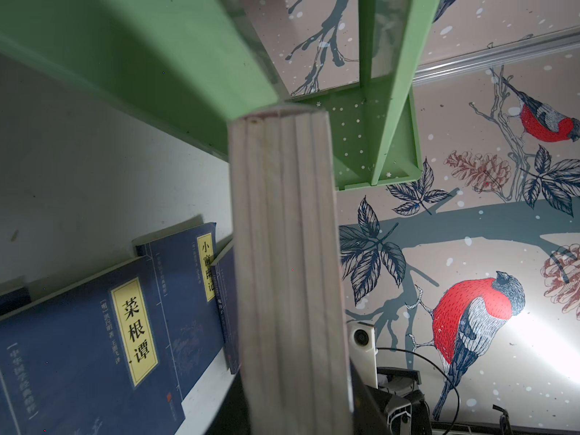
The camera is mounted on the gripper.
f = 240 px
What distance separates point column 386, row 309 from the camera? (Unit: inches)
about 30.6 in
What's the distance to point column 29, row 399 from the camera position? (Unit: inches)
about 6.5 in
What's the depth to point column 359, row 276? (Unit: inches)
about 31.7 in
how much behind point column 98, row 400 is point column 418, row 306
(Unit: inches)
about 21.3 in
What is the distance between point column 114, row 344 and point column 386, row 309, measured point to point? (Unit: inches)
about 29.1 in
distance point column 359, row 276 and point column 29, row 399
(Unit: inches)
about 29.8 in
